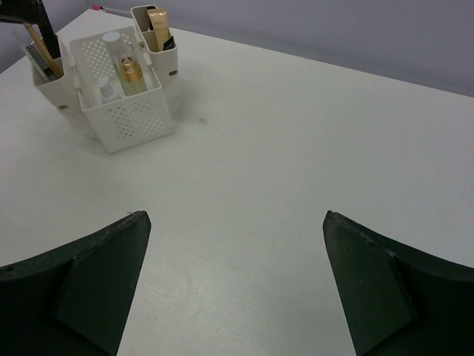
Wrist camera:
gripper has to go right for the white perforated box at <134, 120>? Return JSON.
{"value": false}

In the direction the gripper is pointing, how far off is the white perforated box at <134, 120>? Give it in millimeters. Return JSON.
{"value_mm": 286}

